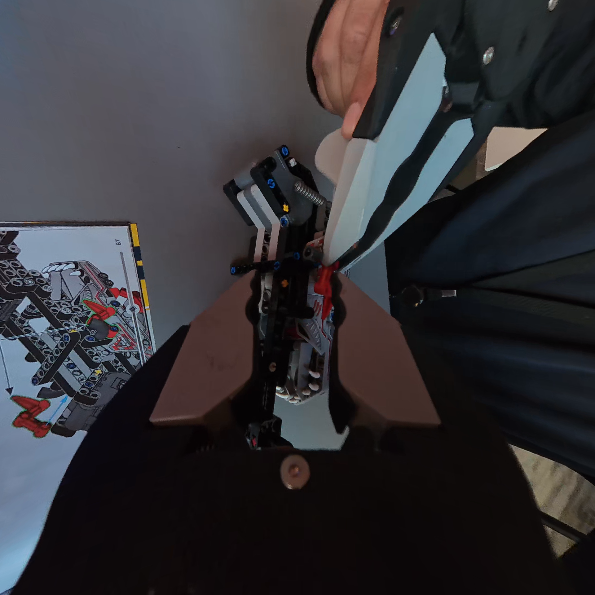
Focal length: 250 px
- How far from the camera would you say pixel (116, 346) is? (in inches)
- Relative to the camera, pixel (116, 346) sits at a depth of 6.2 in.
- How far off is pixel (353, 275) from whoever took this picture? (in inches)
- The camera sees pixel (353, 275) at a depth of 10.4 in.
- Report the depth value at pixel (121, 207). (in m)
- The distance from the camera to pixel (121, 207) is 0.161 m.
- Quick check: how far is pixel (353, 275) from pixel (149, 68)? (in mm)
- The Euclidean distance from pixel (353, 275) to pixel (149, 68) measures 228 mm.
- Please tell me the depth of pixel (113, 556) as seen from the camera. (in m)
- In this image, the depth of pixel (113, 556) is roughly 0.040 m.
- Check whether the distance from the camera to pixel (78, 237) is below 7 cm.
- no
